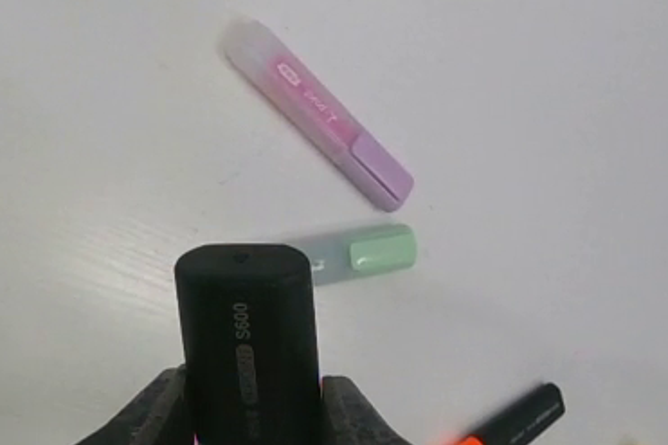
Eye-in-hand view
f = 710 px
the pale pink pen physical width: 22 mm
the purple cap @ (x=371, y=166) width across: 22 mm
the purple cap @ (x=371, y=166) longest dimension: 40 mm
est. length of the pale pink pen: 119 mm
